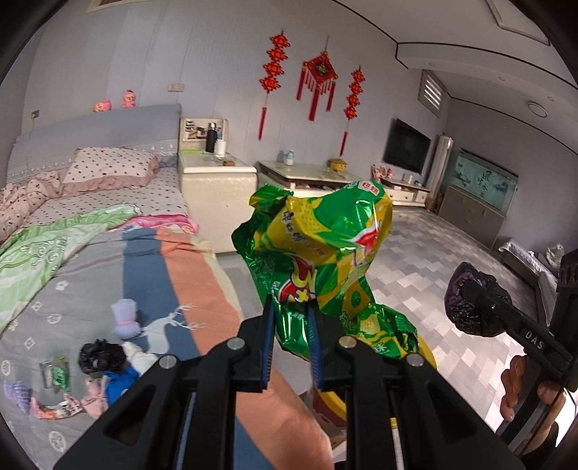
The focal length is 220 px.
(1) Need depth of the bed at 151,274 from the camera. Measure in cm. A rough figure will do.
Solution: 48
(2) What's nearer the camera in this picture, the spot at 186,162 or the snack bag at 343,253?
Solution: snack bag at 343,253
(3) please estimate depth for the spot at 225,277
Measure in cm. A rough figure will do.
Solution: 56
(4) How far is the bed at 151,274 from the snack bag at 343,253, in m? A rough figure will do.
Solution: 0.54
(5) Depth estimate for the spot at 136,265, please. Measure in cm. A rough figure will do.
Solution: 50
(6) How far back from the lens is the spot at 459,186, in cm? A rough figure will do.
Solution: 366
